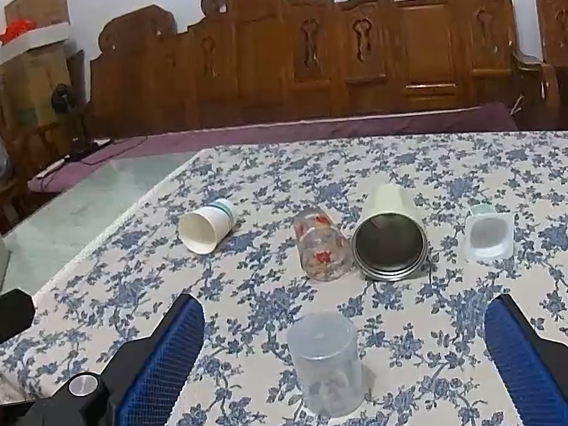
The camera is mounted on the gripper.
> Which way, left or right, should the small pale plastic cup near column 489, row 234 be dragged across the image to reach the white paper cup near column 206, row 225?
Left.
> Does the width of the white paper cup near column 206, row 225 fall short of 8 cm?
Yes.
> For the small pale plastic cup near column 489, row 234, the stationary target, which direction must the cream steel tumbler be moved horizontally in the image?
Right.
